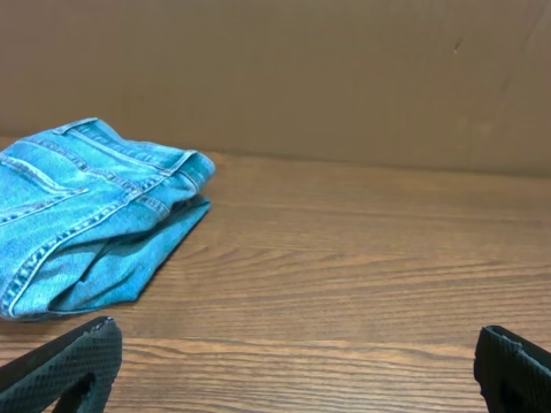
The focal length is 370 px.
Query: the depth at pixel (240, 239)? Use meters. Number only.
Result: 0.416
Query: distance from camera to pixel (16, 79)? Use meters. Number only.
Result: 0.563
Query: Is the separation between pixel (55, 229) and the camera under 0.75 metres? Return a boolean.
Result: true
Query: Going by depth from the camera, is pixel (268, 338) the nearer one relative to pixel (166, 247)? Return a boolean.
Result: true
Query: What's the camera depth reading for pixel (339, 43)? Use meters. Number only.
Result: 0.515
